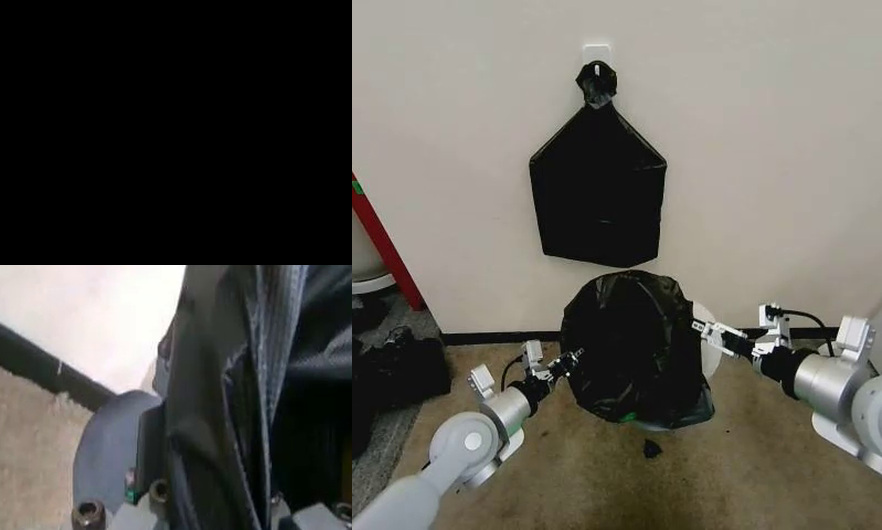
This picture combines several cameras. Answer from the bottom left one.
Compute the norm of the vector from the point at (133, 373) to the point at (80, 265). (in cm)

roughly 21.1 cm

Tell me by how much the point at (73, 371) is farther from the camera than the point at (80, 265). (in cm)

roughly 14.3 cm

whether the point at (91, 372) is farther from the viewer than the point at (96, 302)
Reply YES or NO.

YES

how far is it the point at (91, 372) to the point at (96, 302)
(in cm)

roughly 12.7 cm

Distance, the point at (146, 318) to the point at (7, 331)? (in cm)

roughly 18.4 cm

